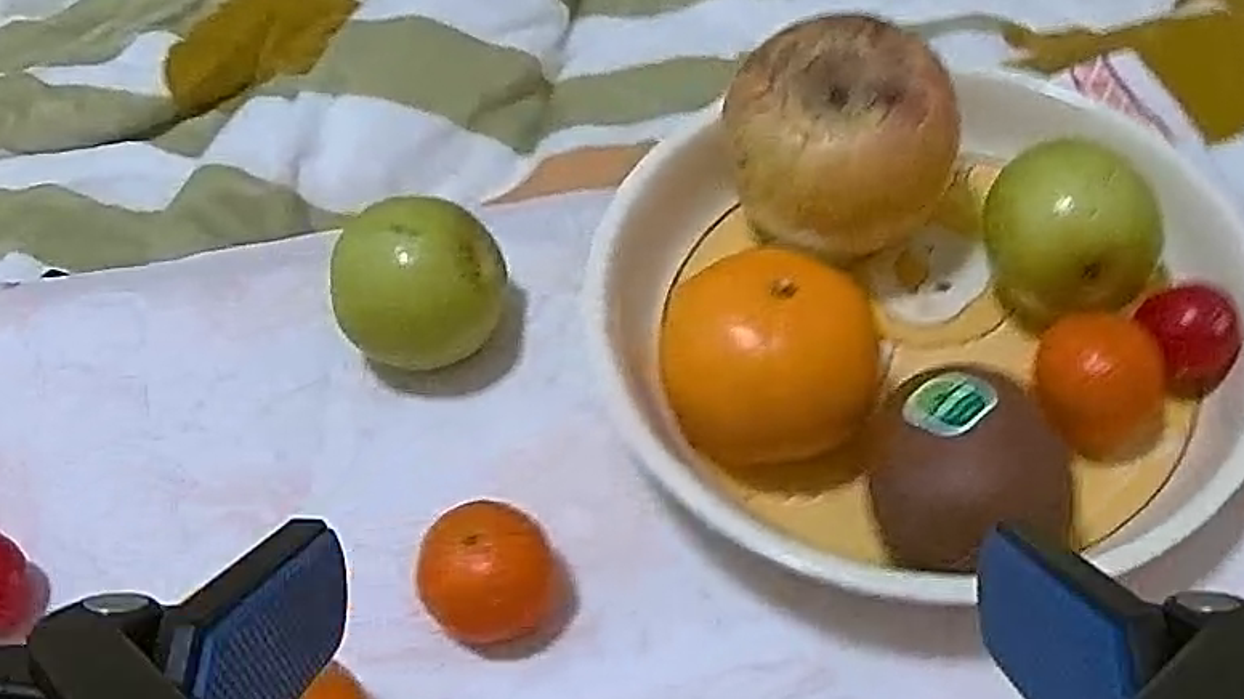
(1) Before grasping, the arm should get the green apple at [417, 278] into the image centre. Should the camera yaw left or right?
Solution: left
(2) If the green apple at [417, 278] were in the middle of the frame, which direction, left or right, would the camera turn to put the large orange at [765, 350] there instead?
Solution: right
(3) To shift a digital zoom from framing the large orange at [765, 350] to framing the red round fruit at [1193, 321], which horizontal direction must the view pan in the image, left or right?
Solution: right
